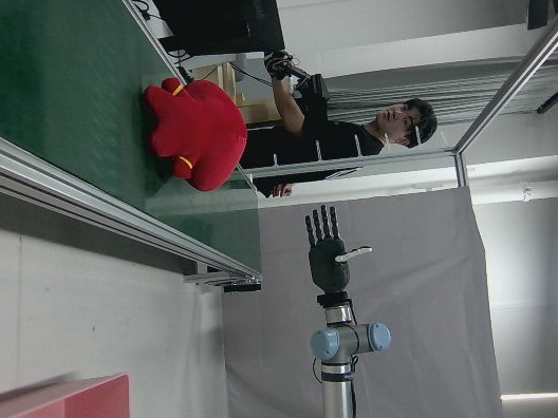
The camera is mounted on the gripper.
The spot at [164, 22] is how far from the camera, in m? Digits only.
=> 1.4
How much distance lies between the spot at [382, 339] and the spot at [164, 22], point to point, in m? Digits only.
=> 1.1
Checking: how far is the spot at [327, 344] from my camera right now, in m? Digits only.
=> 1.2
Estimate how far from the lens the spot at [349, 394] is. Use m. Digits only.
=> 1.2
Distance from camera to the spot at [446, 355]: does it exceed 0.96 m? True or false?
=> true
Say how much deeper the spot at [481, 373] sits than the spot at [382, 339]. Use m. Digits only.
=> 0.4
